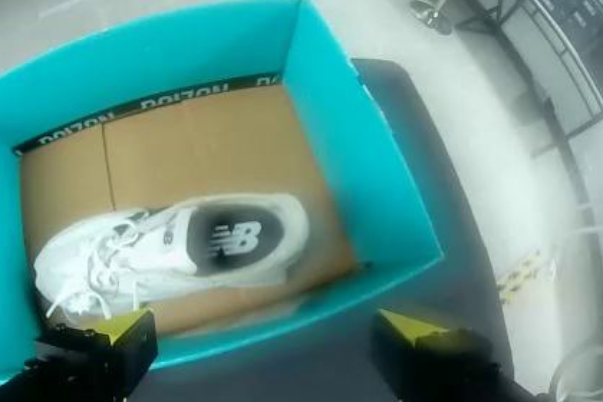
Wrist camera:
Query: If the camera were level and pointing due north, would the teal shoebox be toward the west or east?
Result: west
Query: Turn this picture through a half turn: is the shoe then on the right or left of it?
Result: right
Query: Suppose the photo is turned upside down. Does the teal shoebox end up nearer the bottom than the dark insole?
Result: yes
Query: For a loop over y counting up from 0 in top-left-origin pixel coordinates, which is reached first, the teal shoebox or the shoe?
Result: the teal shoebox
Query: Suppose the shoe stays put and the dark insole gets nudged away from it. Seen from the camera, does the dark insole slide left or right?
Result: right
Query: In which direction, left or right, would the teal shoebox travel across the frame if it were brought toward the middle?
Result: right
